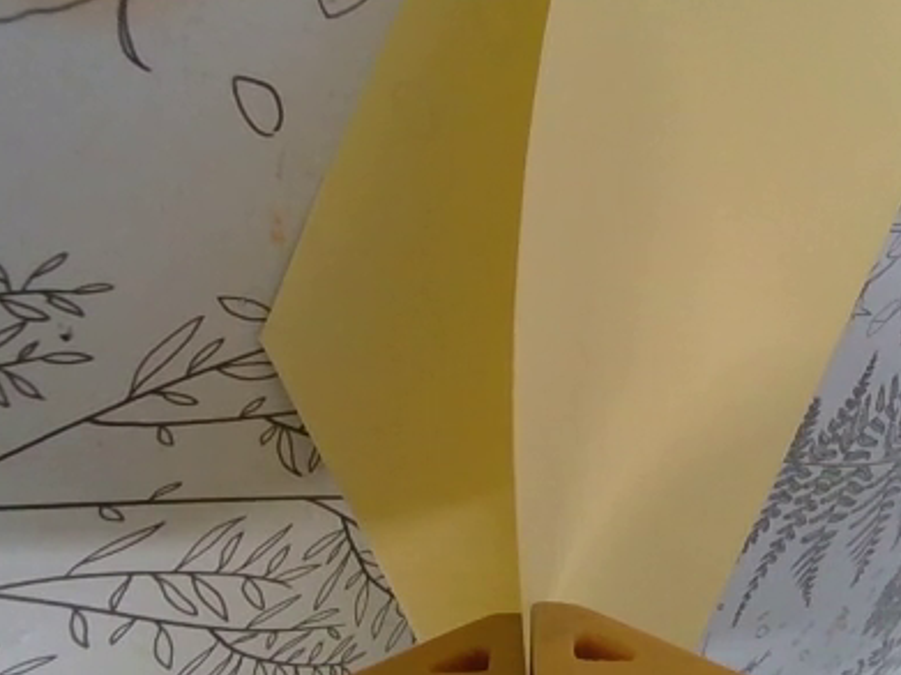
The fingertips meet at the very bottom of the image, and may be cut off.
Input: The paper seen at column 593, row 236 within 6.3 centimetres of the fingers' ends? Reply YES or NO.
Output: YES
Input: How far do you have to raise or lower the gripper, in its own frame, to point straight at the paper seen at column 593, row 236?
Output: up by 3.8 centimetres
